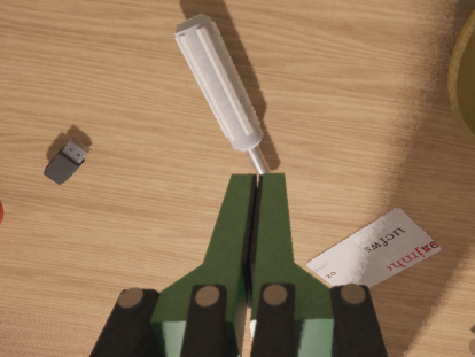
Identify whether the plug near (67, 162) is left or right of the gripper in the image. It's left for the plug near (67, 162).
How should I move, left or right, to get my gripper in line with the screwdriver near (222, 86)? From what I can see, left.
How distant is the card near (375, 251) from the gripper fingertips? Distance is 16.9cm.
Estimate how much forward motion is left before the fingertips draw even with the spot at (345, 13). 9.1cm forward.
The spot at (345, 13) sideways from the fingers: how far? About 3.9cm right.
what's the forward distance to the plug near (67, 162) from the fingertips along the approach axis 9.1cm from the fingertips.
